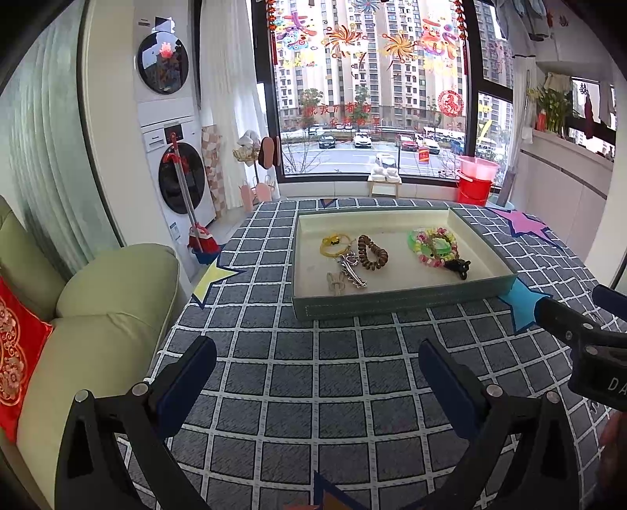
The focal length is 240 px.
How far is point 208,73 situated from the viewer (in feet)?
4.448

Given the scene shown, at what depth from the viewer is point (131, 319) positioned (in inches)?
14.98

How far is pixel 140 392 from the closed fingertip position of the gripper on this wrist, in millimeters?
94

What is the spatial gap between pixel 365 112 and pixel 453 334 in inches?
80.29

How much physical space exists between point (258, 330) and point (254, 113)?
1.955 meters

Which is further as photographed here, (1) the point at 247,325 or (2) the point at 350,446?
(1) the point at 247,325

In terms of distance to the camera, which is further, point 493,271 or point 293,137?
point 293,137

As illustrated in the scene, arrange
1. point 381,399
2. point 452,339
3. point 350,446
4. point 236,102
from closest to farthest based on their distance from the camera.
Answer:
point 350,446
point 381,399
point 452,339
point 236,102

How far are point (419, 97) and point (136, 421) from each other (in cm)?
229.1

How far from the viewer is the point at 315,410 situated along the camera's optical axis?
174 mm

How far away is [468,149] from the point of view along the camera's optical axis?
1.649m

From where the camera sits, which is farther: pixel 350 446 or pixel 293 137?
pixel 293 137

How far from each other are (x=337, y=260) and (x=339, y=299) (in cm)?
10.8

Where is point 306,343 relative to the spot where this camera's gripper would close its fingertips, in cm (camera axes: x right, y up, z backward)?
(-0.9, -3.9, -10.2)

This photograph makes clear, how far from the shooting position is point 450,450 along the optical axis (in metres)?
0.127

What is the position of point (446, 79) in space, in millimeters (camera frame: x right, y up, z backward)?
(1103, 1596, -1356)

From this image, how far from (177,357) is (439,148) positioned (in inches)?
90.48

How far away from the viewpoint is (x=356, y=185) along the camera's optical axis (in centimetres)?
200.5

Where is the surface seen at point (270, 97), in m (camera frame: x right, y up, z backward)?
(-0.372, 1.411, -1.615)

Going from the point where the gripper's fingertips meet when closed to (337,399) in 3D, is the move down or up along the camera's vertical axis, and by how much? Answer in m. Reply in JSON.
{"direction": "down", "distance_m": 0.076}

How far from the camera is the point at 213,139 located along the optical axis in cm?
152.0

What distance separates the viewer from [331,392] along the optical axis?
0.616 feet

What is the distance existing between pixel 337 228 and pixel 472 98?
2121mm

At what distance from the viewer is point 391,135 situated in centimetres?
178.6

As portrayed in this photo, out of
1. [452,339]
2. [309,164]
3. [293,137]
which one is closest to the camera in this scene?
[452,339]

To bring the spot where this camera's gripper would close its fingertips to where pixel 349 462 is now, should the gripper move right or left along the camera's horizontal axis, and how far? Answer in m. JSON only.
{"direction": "right", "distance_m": 0.025}

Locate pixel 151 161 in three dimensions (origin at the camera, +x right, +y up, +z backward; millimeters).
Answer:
(-932, 606, -1035)
